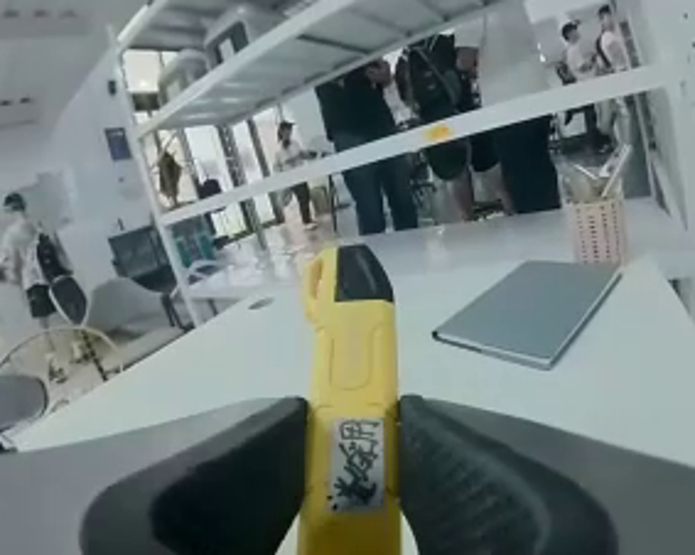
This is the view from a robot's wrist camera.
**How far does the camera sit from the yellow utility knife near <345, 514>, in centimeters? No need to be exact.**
10 cm

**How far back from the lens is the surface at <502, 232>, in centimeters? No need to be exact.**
126 cm

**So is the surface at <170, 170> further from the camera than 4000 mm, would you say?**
No

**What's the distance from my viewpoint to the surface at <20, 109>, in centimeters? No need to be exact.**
334 cm

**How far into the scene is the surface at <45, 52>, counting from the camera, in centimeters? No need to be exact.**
246 cm

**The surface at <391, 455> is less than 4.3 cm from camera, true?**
No

